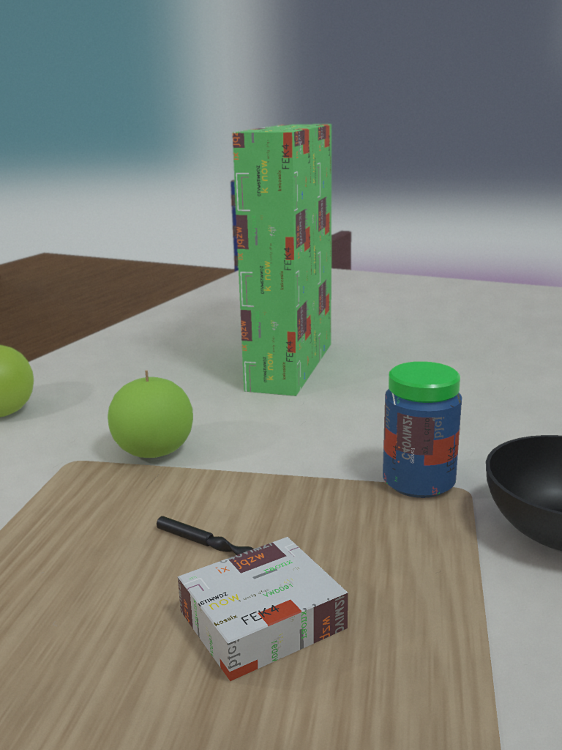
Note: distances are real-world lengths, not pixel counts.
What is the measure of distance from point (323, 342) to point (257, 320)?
15.8 cm

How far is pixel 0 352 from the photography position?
734 millimetres

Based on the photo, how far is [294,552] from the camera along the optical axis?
1.543 ft

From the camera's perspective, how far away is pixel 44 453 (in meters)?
0.68

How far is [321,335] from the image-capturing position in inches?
35.09

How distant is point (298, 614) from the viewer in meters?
0.42

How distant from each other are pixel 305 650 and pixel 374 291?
85.4 centimetres

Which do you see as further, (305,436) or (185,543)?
(305,436)

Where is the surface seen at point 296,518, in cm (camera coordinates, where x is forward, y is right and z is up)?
(56.0, 1.2, -11.2)

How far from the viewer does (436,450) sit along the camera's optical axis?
0.56 meters

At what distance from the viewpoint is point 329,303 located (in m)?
0.92

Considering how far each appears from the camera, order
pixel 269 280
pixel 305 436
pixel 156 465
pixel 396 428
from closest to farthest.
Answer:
pixel 396 428 → pixel 156 465 → pixel 305 436 → pixel 269 280

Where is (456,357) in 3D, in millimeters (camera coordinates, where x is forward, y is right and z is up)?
(896, 219, 21)

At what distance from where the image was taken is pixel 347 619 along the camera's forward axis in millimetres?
439

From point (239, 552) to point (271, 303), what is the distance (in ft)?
1.06

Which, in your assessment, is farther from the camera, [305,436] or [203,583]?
[305,436]

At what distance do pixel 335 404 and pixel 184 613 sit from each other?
1.172 feet
